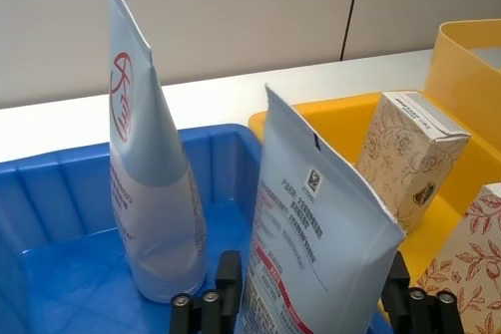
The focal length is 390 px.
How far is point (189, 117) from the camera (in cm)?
40.0
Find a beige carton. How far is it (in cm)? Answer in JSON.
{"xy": [413, 153], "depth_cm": 26.5}
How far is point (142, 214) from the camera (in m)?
0.189
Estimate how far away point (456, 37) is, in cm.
38.6
